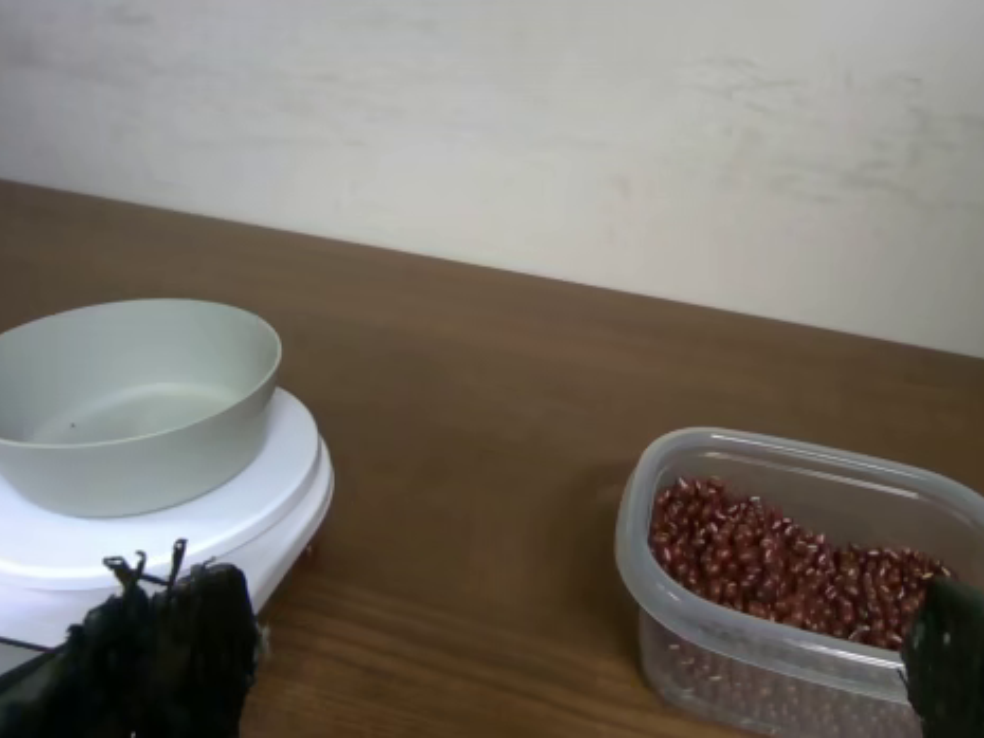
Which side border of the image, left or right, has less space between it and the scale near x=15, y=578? left
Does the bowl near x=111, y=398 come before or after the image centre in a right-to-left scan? after
